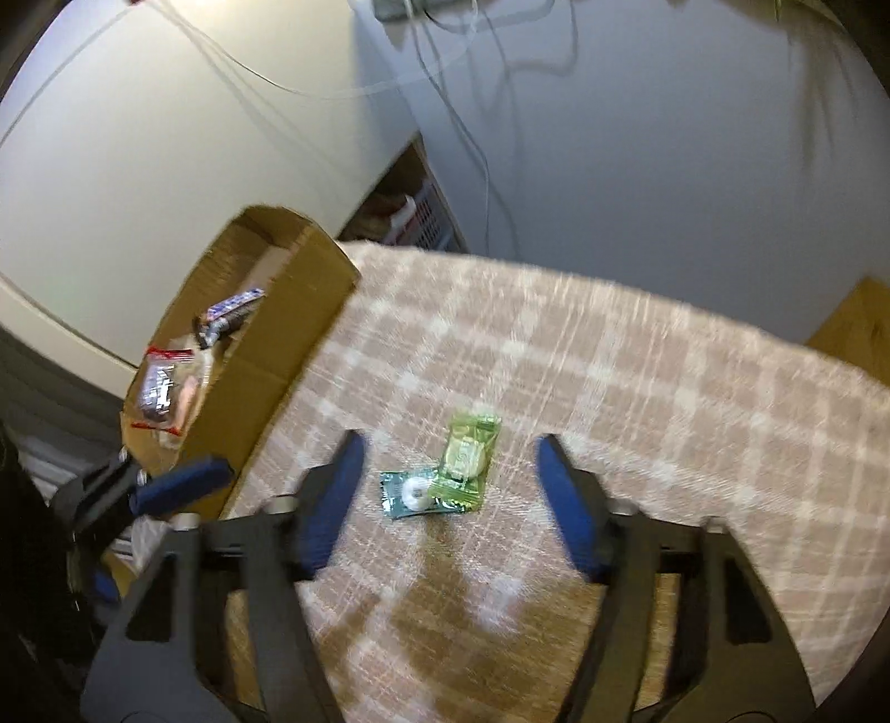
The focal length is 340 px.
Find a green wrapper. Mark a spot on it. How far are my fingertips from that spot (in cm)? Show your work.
Where the fingertips would meet: at (450, 445), depth ≈ 12.9 cm
Green wrapper: at (459, 483), depth ≈ 15.7 cm
Forward = object depth - fingertip depth = 15.7 - 12.9 = 2.8 cm
Right of the fingertips ≈ 0.4 cm
Down from the fingertips ≈ 2.7 cm
Straight-line distance = √(forward² + right² + down²) = √(2.8² + 0.4² + 2.7²) = 3.9 cm
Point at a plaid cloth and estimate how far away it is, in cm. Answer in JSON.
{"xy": [696, 415], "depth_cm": 13.4}
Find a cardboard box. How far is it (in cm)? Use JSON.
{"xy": [273, 249], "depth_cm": 31.6}
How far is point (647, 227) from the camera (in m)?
0.549
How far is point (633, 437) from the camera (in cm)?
14.3
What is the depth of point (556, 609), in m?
0.120
